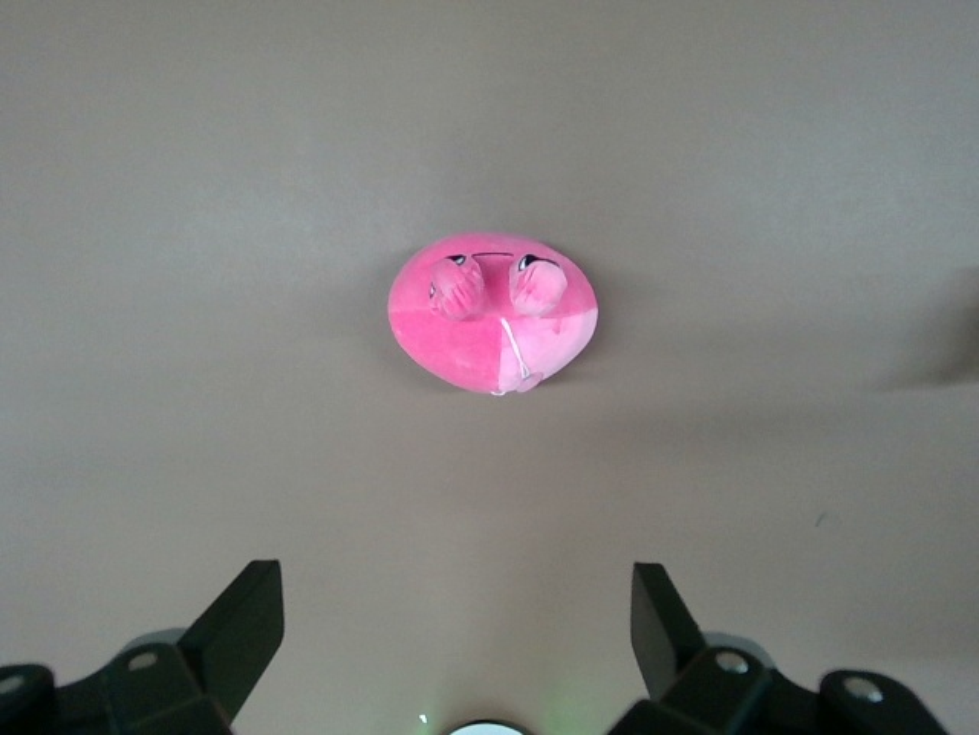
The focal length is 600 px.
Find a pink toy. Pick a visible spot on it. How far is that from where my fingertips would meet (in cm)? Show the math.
Where the fingertips would meet: at (457, 598), depth ≈ 16.4 cm
Pink toy: at (491, 310), depth ≈ 48.5 cm
Forward = object depth − fingertip depth = 48.5 − 16.4 = 32.1 cm
Right of the fingertips ≈ 0.8 cm
Down from the fingertips ≈ -11.4 cm
Total distance = √(forward² + right² + down²) = √(32.1² + 0.8² + (-11.4)²) = 34.1 cm
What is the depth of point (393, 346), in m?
0.64
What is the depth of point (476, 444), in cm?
65.0
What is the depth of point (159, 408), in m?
0.66
